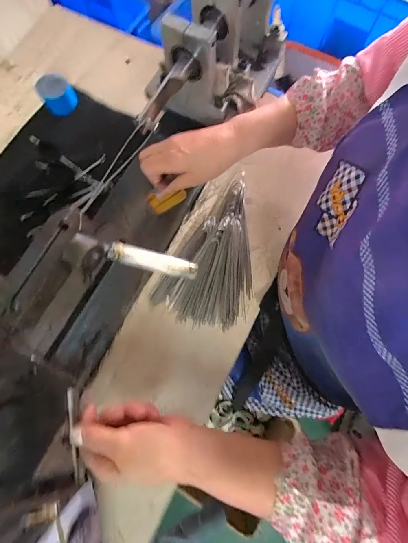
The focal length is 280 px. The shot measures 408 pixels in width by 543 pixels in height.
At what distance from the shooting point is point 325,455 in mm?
300

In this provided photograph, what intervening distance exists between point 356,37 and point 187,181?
735 millimetres

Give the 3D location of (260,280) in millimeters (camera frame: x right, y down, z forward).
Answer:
(83, 13, 414)

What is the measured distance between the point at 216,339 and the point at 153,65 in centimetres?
50.2

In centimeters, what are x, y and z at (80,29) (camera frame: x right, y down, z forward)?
(-23.7, -46.5, 53.8)

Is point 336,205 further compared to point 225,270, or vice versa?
point 225,270

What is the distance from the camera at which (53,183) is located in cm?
42.8

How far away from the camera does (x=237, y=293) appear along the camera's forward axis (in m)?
0.408

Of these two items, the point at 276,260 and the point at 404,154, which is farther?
the point at 276,260

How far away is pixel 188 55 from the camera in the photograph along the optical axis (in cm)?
31.5

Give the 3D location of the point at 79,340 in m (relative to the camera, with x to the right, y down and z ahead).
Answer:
(-0.155, 0.086, 0.357)

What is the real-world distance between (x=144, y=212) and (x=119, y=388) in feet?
0.783

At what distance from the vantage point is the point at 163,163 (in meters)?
0.344

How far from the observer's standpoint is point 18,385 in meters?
0.328

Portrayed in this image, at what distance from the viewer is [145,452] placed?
0.887 ft

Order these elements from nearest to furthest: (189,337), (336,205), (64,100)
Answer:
1. (336,205)
2. (189,337)
3. (64,100)

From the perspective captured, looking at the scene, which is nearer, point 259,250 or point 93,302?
point 93,302

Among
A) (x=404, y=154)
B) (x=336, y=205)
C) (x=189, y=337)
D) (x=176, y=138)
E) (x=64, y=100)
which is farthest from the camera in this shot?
(x=64, y=100)

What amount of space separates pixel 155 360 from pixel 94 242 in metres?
0.198

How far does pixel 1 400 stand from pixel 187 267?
0.821 ft

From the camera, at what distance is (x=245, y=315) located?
403mm

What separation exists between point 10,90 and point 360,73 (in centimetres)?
56.3

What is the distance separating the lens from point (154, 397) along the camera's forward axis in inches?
14.50
